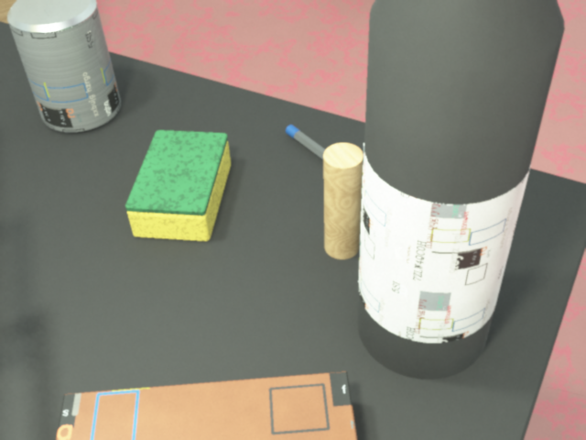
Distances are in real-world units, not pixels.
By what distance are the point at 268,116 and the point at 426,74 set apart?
14.56 inches

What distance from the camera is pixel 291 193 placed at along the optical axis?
1.961 feet

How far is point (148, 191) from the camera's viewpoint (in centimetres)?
55.6

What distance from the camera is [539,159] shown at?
66.60 inches

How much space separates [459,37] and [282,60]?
1769mm

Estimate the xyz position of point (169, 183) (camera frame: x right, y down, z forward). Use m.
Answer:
(-0.095, -0.028, 0.561)

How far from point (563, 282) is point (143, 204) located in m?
0.311

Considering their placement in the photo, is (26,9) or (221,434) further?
(26,9)

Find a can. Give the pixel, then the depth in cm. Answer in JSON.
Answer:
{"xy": [66, 62], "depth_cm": 61.1}

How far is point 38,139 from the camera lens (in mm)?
662

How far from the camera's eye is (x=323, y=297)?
52.0 cm

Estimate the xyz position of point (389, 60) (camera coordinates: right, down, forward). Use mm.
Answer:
(43, -71, 324)

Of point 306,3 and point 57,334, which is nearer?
point 57,334

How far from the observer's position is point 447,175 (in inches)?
13.66

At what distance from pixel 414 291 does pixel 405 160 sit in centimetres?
9.2

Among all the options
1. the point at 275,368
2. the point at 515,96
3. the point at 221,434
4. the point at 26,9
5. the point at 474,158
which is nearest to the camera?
the point at 515,96

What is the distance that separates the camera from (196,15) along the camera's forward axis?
87.56 inches

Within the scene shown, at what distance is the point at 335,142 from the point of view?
643mm

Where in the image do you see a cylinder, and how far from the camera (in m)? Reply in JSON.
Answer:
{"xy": [342, 200], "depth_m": 0.502}
